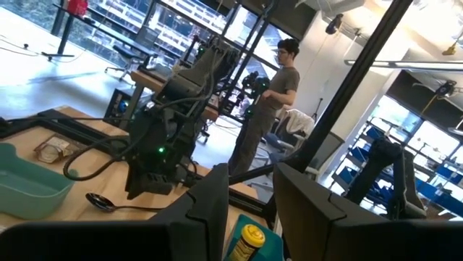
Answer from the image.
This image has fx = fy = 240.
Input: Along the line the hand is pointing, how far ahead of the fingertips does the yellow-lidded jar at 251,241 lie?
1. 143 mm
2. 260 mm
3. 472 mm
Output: 2
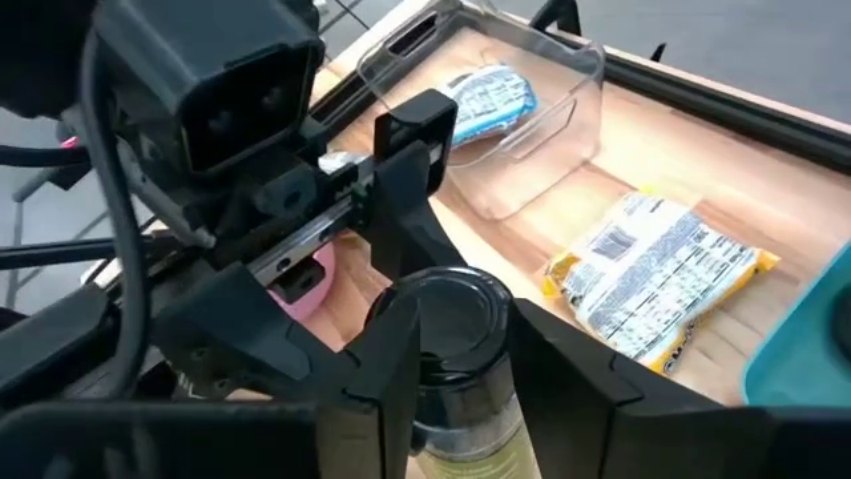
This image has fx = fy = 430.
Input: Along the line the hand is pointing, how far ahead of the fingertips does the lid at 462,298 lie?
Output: 14 mm
